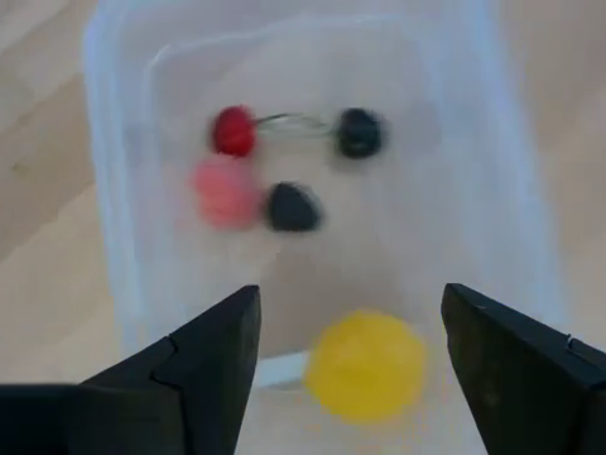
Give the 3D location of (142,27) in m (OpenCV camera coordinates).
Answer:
(-0.086, -0.106, 0.217)

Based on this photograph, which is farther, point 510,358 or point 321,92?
point 321,92

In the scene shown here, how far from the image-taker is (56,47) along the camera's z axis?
0.213 meters

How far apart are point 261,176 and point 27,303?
0.430ft

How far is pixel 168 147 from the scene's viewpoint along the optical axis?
21.0 cm

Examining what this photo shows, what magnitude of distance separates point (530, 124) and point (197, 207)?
0.604ft

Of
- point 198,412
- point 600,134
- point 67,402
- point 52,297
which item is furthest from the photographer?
point 600,134

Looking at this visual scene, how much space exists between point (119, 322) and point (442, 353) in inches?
6.36

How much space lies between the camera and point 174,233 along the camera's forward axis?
205 mm

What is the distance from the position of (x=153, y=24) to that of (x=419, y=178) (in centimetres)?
16.4

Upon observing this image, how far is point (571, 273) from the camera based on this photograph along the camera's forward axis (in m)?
0.213

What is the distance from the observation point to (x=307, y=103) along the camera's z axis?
0.217 meters

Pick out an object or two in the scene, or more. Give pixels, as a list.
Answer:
- clear tub (112, 254)

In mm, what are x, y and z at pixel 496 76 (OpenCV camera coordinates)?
(107, -83, 224)

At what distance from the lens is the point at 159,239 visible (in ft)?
0.670

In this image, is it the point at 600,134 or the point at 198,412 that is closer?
the point at 198,412

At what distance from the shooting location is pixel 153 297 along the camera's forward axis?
0.201m

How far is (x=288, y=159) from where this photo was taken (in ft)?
0.696
